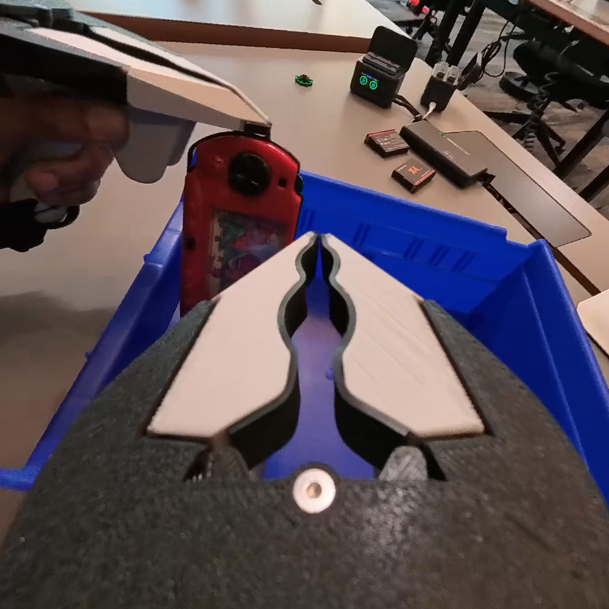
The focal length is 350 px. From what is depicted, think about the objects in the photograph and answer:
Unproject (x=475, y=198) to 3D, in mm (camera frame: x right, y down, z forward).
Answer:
(238, -149, 456)

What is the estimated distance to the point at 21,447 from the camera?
0.732 feet

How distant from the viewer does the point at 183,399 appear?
2.91 inches

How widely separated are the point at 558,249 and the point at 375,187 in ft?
0.84

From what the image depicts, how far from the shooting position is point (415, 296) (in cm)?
9.7

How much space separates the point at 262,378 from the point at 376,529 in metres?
0.04

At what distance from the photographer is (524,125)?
6.176 ft

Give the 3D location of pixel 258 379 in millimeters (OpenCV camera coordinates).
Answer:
(-9, 15, 77)

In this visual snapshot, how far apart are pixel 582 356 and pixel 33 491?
0.27m

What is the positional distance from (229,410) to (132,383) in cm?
2.3

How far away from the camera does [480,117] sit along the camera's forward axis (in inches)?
23.74

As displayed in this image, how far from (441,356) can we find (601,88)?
237.4 centimetres

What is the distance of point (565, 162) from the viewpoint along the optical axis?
169.2 centimetres

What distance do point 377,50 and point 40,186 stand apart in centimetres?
55.1

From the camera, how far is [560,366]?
228mm

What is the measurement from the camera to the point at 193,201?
0.18m

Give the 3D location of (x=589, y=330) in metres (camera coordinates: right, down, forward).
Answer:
(0.307, 0.026, 0.360)

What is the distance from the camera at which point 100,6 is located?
481 millimetres
